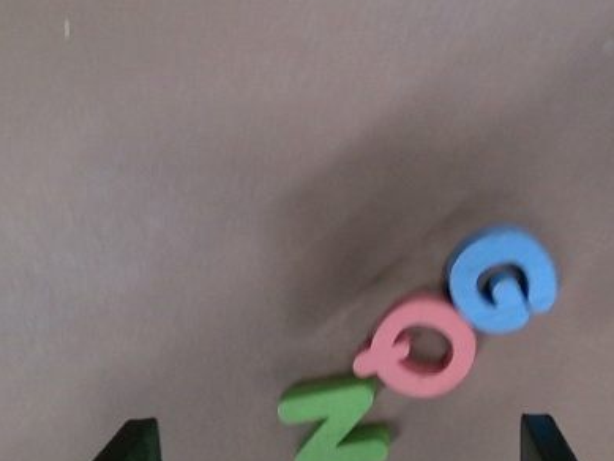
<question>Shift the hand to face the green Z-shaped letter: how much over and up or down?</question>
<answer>0.1 inches to the left, then 1.0 inches down</answer>
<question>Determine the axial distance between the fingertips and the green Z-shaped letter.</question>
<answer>1.4 inches</answer>
